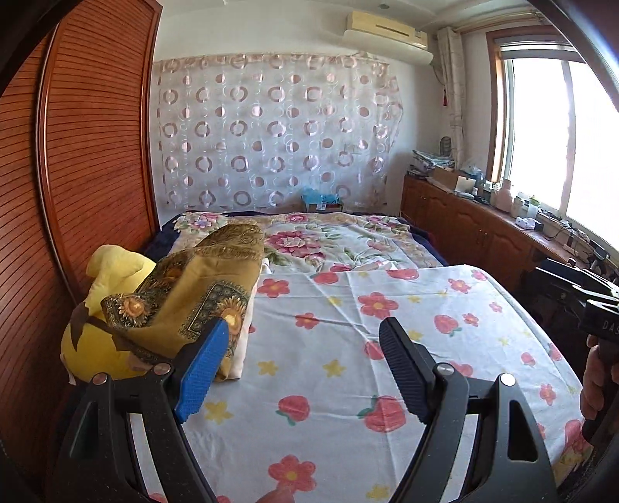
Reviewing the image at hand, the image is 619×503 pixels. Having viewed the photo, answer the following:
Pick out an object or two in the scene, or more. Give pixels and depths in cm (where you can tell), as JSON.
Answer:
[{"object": "quilt", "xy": [328, 240], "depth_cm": 121.7}, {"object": "bright window", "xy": [561, 136]}, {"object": "bed", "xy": [348, 349], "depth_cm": 29.1}, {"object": "yellow plush toy", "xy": [112, 271], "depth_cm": 41.1}, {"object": "small blue box", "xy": [321, 199], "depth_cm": 195.4}]

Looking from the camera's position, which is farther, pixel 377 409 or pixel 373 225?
pixel 373 225

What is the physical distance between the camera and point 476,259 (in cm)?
134.4

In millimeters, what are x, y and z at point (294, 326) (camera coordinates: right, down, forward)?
(-11, 91, 325)

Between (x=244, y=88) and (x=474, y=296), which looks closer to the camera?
(x=474, y=296)

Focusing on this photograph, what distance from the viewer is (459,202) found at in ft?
4.83

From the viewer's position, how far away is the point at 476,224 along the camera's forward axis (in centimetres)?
133.2

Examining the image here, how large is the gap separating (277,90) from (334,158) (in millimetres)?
792

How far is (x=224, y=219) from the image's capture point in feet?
4.47

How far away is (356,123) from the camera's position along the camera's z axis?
72.57 inches

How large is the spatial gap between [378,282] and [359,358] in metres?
0.19

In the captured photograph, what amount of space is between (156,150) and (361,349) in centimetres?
225.8

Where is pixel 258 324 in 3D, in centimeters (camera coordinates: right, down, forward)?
(-6.2, 8.9, 32.4)

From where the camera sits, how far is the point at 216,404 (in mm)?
214

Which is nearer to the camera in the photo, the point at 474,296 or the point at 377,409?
the point at 377,409

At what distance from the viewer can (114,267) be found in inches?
16.47

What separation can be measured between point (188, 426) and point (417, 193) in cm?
229.5

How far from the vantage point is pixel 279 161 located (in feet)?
6.35
